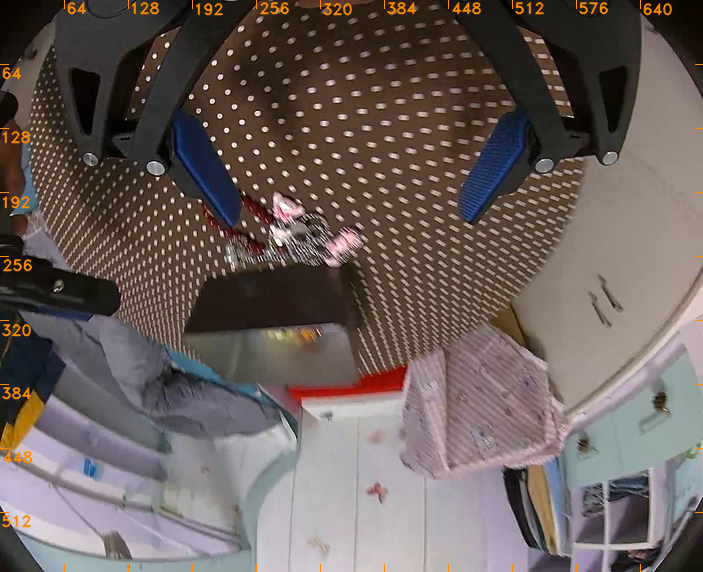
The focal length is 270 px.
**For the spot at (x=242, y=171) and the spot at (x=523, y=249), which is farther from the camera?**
The spot at (x=523, y=249).

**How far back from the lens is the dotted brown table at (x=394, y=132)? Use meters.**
0.141m.

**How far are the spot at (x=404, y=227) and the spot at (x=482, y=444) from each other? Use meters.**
0.864m.

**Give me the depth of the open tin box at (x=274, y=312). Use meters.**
0.193m.

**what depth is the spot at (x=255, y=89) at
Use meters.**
0.117m.

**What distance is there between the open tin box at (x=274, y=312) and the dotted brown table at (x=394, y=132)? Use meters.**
0.148m.

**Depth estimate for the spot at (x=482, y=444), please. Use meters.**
0.739m.

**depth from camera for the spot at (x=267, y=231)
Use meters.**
0.199m.

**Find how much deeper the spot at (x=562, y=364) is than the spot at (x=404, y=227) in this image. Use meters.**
0.497m.

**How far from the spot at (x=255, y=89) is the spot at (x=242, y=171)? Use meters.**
0.059m.

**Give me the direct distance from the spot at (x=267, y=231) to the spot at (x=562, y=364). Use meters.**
0.968m.

